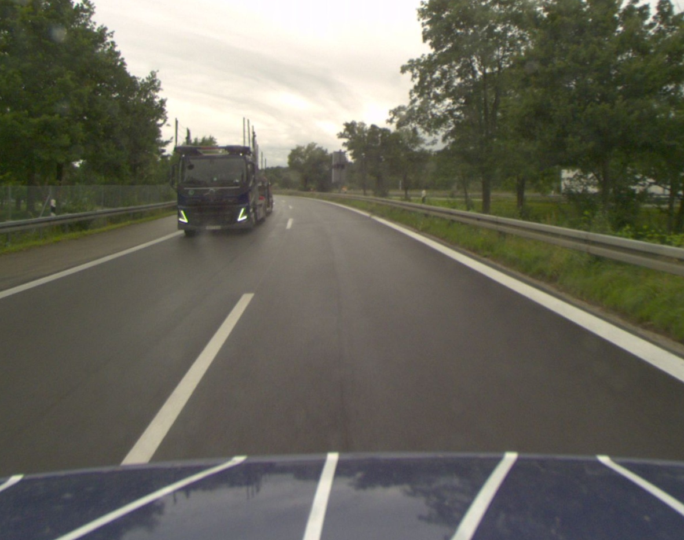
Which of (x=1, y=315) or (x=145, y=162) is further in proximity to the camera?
(x=145, y=162)

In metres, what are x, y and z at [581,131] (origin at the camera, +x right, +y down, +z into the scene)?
(6.67, -3.87, 14.37)

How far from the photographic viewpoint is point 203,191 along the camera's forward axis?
55.6ft

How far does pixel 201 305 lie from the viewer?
25.5 ft

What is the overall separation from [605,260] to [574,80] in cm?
976

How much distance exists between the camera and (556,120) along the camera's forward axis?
14.5m

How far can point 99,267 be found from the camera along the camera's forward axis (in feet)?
39.0

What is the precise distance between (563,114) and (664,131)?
254cm

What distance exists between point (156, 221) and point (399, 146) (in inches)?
1118

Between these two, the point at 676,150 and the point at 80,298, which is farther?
the point at 676,150

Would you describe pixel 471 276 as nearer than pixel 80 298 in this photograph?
No

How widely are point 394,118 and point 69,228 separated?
1722 centimetres

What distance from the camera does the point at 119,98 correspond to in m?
29.9

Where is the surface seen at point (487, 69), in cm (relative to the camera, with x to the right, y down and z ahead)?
(713, -978, 2474)

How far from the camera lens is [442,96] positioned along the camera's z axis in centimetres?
2808

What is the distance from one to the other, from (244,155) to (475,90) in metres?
13.5

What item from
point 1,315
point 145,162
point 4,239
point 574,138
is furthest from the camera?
point 145,162

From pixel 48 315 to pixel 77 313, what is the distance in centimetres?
38

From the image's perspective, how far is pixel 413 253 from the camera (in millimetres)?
12888

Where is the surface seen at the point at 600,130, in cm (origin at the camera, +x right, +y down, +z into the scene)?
(718, -389, 1435)

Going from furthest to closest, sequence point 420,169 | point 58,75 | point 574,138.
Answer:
point 420,169 > point 58,75 > point 574,138

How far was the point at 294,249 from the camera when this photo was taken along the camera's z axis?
13852mm

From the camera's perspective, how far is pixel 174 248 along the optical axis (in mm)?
15157
